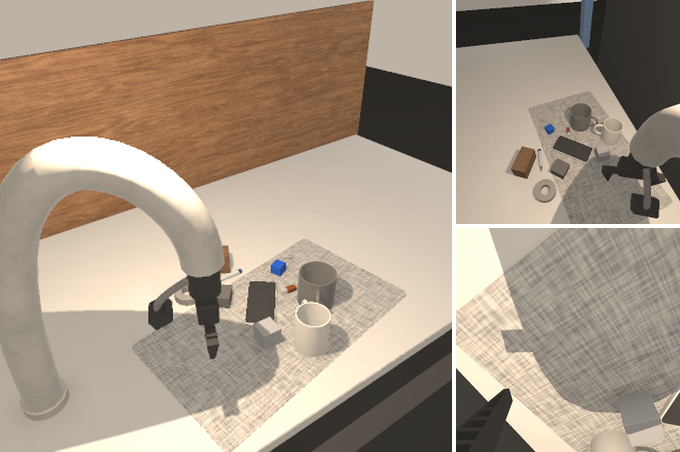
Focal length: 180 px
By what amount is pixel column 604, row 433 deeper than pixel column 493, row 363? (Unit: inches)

1.8 inches

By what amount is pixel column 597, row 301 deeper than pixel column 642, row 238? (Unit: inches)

1.2 inches

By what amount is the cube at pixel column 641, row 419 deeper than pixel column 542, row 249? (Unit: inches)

1.5 inches

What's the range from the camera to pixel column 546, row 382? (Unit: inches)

9.8 inches

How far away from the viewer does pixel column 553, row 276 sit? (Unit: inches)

7.2 inches

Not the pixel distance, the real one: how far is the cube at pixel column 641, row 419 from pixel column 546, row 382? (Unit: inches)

5.0 inches

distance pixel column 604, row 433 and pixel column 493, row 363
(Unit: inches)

7.9 inches

